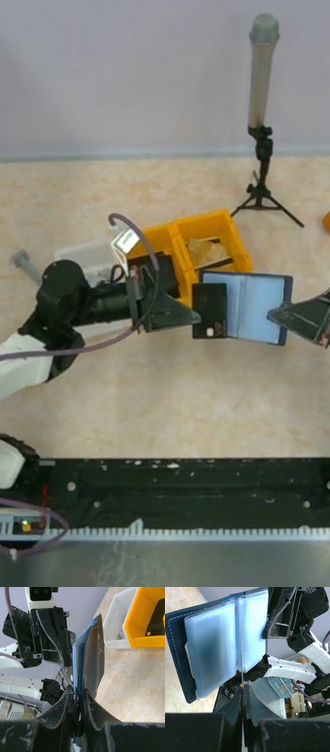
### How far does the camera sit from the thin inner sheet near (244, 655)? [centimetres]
19.5

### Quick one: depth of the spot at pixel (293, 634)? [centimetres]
37.4

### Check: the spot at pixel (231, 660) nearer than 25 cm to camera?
yep

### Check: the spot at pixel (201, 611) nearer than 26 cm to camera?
yep

